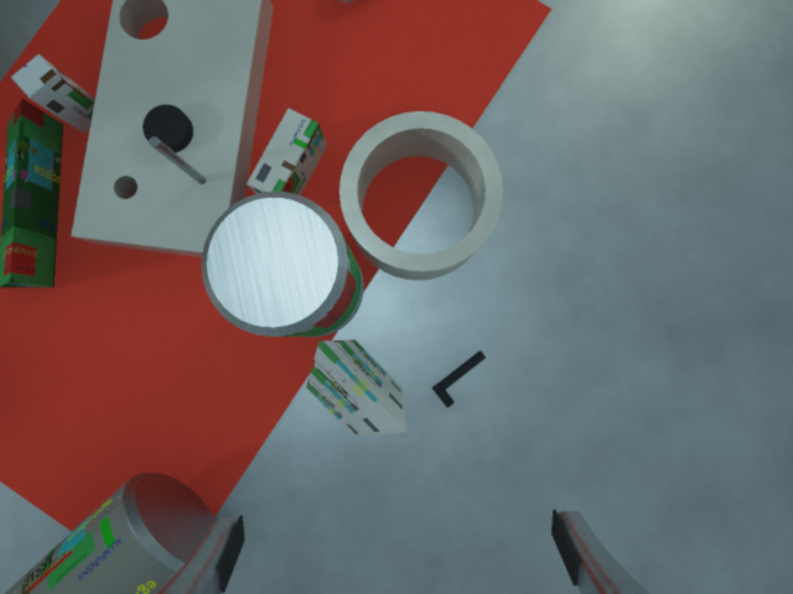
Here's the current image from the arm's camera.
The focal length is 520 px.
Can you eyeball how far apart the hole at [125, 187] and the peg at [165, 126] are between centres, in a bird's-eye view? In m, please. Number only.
0.046

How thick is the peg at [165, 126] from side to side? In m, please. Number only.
0.028

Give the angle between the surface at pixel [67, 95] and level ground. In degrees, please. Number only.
90

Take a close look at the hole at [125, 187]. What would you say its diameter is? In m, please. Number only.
0.015

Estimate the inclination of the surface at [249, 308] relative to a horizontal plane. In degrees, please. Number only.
0

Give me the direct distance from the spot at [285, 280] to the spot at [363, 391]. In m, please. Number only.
0.068

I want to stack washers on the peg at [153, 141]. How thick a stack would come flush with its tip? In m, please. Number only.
0.066

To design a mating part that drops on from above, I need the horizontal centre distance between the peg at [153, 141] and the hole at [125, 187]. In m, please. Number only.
0.049

